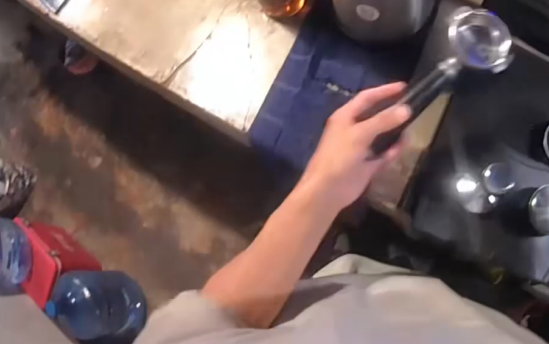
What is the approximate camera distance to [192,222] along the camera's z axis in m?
1.58

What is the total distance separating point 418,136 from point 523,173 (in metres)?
0.15

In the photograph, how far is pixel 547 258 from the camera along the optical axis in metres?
0.37

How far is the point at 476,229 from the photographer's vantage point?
1.303 feet

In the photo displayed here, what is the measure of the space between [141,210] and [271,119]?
4.309ft

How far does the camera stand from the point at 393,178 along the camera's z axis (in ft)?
1.50

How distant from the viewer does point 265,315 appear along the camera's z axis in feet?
1.34

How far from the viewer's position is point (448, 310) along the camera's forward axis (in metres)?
0.35

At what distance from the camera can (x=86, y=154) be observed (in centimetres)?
174.5

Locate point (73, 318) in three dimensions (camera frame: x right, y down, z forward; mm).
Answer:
(-800, 573, 1225)

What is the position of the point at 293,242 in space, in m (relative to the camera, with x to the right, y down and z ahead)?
(0.018, 0.072, 0.381)

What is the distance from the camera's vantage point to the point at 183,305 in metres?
0.38

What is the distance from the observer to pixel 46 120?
6.373ft

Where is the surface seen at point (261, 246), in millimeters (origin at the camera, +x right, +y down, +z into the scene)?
(-16, 78, 395)

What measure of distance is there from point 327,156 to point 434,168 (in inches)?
6.23

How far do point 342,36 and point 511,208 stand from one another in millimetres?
327
